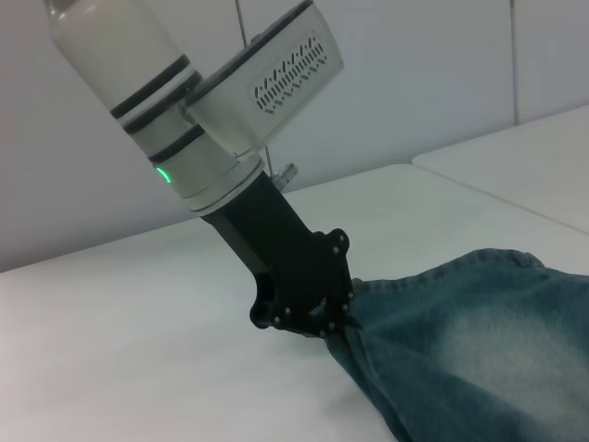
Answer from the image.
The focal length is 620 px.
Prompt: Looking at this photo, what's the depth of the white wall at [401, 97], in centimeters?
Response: 85.1 cm

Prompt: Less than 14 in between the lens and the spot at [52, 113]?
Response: no

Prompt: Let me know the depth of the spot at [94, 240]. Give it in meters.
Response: 0.789 m

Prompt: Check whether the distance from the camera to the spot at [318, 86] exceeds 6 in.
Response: yes

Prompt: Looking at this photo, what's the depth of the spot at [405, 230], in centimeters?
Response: 65.5 cm

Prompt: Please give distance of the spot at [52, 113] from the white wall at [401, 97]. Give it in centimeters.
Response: 44.4 cm

